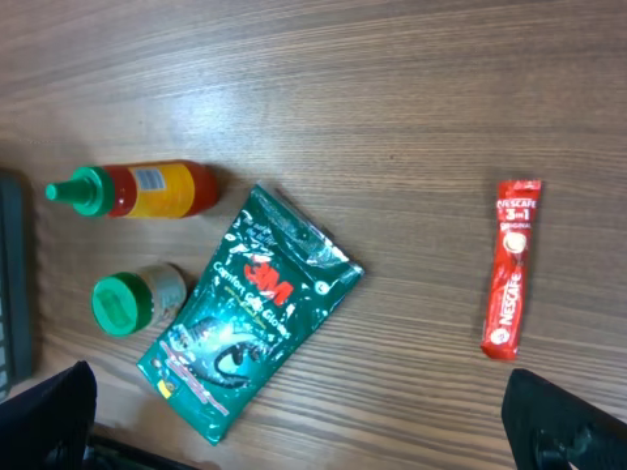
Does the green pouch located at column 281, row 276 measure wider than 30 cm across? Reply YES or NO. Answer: NO
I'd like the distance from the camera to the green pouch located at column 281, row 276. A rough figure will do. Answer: The depth is 43 cm.
